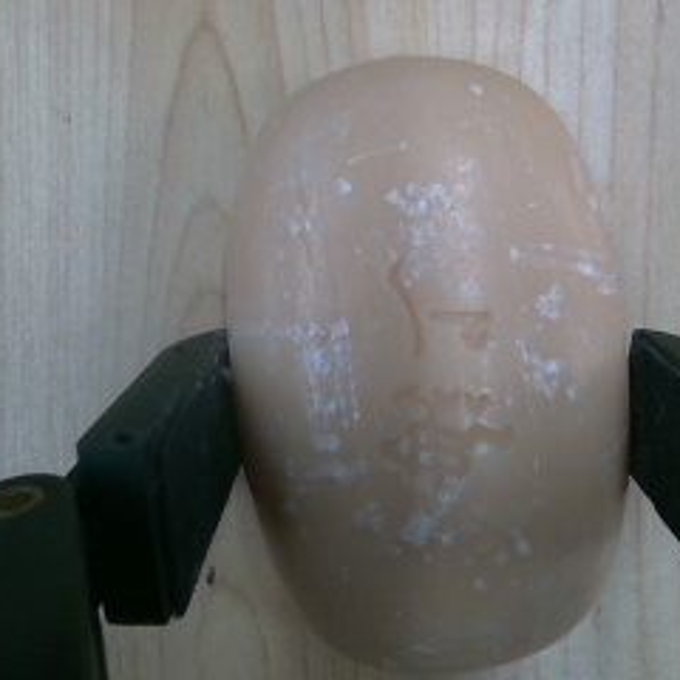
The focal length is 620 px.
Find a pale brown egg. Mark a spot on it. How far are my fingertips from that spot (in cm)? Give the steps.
Where the fingertips would meet: at (433, 375), depth: about 11.2 cm
Pale brown egg: at (429, 327), depth: about 7.1 cm
Ahead = object depth - fingertip depth = 7.1 - 11.2 = -4.1 cm
Right of the fingertips: about -0.4 cm
Down from the fingertips: about -0.8 cm
Distance = sqrt(ahead^2 + right^2 + down^2) = sqrt((-4.1)^2 + (-0.4)^2 + (-0.8)^2) = 4.2 cm
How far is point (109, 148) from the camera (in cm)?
10.6
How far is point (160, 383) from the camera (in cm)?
7.6
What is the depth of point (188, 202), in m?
0.107
